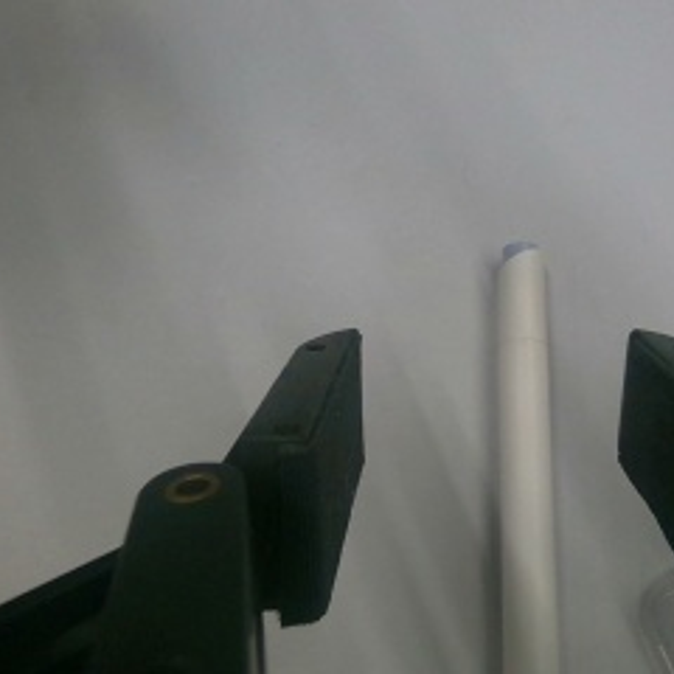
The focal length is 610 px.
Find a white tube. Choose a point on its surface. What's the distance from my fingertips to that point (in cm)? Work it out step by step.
Where the fingertips would meet: pixel (475, 383), depth ≈ 11.2 cm
White tube: pixel (523, 377), depth ≈ 15.3 cm
Ahead = object depth − fingertip depth = 15.3 − 11.2 = 4.1 cm
Right of the fingertips ≈ 1.6 cm
Down from the fingertips ≈ 0.2 cm
Straight-line distance = √(ahead² + right² + down²) = √(4.1² + 1.6² + 0.2²) = 4.4 cm
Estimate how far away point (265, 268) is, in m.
0.17
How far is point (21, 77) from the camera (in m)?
0.18
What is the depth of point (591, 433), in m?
0.16
